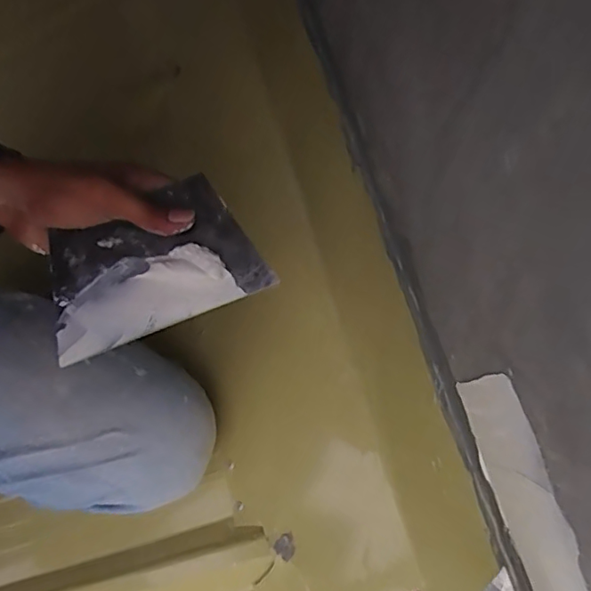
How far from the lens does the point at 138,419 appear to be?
16.93 inches

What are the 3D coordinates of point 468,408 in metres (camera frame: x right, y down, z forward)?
(0.103, 0.068, 0.316)

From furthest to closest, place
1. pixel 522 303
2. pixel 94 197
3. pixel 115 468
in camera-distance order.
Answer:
pixel 115 468 > pixel 94 197 > pixel 522 303

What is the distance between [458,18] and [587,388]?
0.151 metres

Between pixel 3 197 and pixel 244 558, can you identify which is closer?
pixel 3 197

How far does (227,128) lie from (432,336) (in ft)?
1.423

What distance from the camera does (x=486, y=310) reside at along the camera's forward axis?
260 mm

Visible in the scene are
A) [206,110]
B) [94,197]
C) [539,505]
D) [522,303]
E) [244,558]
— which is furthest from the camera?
[206,110]

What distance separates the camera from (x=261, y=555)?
46.6 cm

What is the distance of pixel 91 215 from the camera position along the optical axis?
352mm

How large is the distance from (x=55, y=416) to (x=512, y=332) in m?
0.343

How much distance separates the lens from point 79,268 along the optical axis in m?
0.363

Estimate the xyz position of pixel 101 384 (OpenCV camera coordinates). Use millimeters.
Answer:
(-157, 72, 430)

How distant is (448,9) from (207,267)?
0.690ft

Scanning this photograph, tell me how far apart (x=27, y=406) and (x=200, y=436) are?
0.140 m

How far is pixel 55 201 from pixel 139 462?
0.213m

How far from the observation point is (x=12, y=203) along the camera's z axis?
35.1cm

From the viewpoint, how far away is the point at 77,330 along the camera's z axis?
1.141 ft

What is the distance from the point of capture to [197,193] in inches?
15.09

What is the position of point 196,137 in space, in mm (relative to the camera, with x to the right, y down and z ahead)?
(-130, -207, 692)

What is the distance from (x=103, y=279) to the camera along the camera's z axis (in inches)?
14.26

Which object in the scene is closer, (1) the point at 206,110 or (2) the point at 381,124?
(2) the point at 381,124
